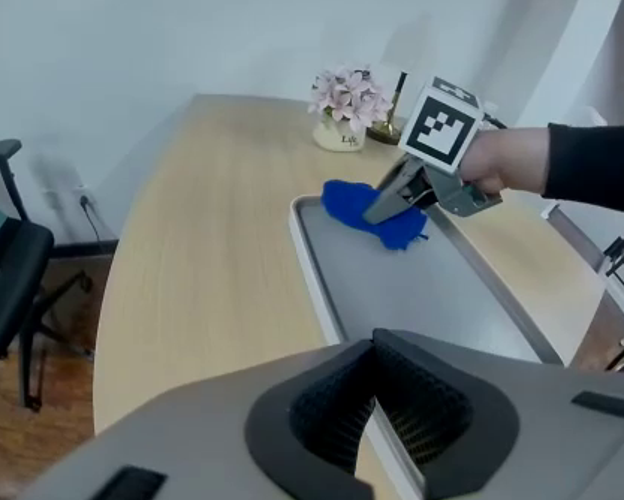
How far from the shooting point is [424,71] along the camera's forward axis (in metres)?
0.698

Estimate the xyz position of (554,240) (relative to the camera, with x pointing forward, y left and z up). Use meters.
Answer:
(0.407, -0.673, 0.007)

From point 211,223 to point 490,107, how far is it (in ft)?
2.001

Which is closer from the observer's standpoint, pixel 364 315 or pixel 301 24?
pixel 364 315

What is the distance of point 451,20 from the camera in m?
0.518

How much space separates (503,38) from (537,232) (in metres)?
1.033

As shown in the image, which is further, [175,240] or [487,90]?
[487,90]

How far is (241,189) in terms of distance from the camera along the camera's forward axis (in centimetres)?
36.1

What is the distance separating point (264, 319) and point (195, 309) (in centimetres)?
7.2

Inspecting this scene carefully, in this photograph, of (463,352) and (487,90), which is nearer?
(463,352)

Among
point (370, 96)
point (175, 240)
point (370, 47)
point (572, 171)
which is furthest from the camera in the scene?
point (370, 47)

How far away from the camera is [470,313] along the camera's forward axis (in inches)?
9.50

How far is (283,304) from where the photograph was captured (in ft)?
0.810

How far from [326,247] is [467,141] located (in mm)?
201

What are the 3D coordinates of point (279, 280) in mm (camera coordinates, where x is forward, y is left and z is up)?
(266, 38, -35)

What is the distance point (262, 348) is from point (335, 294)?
92mm

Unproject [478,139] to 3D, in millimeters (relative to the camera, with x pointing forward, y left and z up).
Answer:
(171, -166, 112)

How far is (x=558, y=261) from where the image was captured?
0.348 metres

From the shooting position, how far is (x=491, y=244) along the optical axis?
14.03 inches

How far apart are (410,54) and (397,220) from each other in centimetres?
49.0

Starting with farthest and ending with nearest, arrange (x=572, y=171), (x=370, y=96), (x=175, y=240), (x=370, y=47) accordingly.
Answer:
1. (x=370, y=47)
2. (x=370, y=96)
3. (x=175, y=240)
4. (x=572, y=171)

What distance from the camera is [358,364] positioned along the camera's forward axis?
0.304 ft

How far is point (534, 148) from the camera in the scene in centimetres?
14.5
